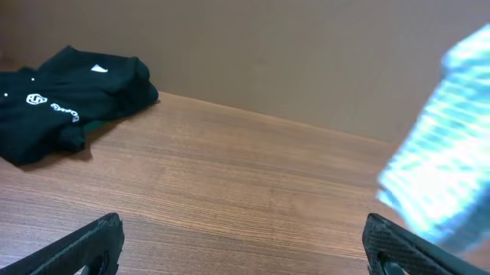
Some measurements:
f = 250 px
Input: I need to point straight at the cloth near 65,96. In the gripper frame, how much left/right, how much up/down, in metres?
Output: 0.283 left, 0.039 down
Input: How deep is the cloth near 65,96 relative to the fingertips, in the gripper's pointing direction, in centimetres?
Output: 30.4
